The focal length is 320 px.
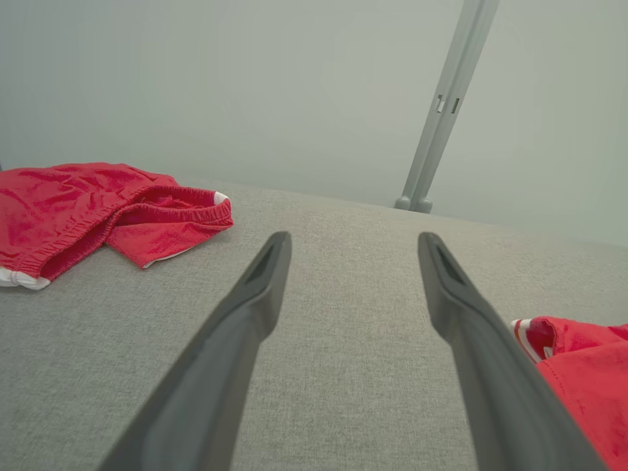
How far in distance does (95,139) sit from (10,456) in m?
0.672

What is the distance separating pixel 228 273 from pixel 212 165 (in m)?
0.491

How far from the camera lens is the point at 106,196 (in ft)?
1.031

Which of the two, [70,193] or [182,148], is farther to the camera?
[182,148]

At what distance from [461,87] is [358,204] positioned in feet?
1.203

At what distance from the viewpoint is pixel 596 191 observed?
732 mm

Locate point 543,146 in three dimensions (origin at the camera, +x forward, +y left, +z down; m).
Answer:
(0.665, -0.519, -0.201)

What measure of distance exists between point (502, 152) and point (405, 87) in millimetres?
276

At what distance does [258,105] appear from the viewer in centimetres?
64.2

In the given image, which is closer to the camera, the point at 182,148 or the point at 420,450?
the point at 420,450

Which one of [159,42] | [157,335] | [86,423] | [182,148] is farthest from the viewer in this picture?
[182,148]

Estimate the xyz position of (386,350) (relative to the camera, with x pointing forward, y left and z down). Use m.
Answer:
(0.252, -0.058, 0.092)

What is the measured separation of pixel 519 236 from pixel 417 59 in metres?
0.375

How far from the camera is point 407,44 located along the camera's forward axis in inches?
22.08

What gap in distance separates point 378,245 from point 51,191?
0.343 metres

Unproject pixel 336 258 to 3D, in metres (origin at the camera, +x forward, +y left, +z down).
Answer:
(0.335, -0.025, 0.023)

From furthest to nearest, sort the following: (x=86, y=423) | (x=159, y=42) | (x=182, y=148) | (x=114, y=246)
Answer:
(x=182, y=148) → (x=159, y=42) → (x=114, y=246) → (x=86, y=423)

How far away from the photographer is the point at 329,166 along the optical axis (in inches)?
28.33

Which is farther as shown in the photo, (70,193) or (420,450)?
(70,193)

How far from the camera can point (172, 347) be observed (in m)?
0.233

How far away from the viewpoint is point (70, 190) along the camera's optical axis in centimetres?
33.2

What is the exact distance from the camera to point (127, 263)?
29.3cm

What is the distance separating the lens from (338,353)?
0.245 metres
